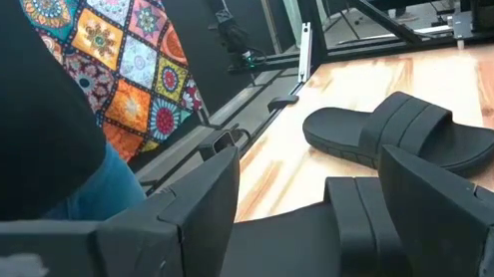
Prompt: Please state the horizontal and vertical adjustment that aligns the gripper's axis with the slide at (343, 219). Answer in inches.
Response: It's 1.4 in to the right and 4.3 in down.

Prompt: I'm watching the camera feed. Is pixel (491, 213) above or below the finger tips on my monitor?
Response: Pixel (491, 213) appears below the finger tips in the 2D image.

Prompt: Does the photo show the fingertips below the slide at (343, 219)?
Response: No.

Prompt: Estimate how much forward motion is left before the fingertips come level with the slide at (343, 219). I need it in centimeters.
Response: Roughly 9.7 cm ahead of the tips.

